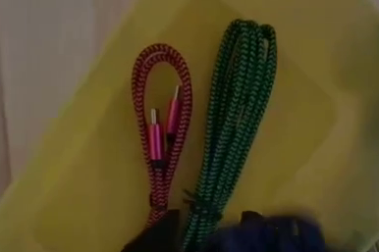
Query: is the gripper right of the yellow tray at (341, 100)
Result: No
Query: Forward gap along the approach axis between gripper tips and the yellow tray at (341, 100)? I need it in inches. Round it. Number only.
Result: 4
